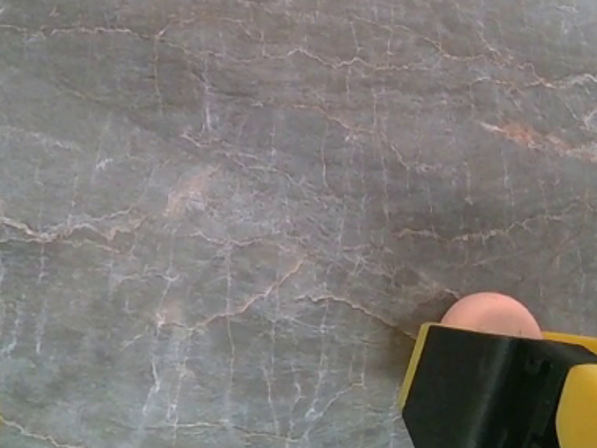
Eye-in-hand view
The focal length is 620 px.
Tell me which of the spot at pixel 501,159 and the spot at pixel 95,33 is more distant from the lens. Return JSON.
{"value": "spot at pixel 501,159"}
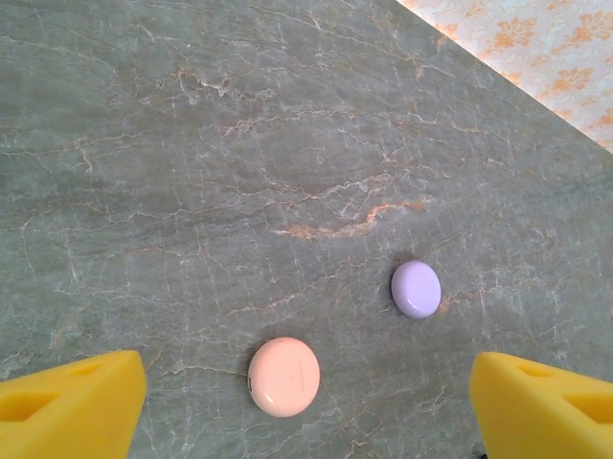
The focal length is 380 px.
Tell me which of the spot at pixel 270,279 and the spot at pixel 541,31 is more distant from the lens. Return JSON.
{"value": "spot at pixel 541,31"}
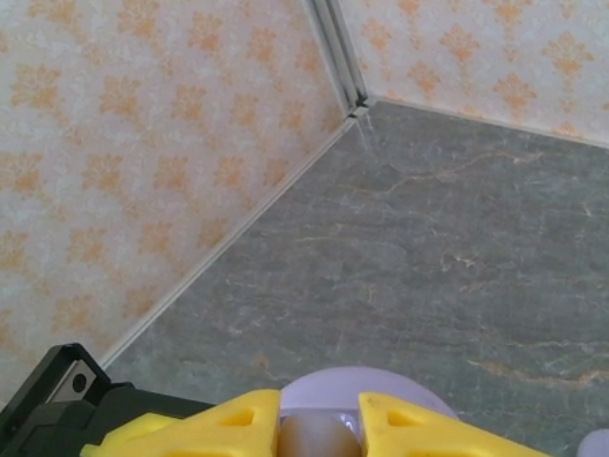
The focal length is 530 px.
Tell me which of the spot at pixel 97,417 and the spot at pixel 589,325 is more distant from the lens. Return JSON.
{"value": "spot at pixel 589,325"}
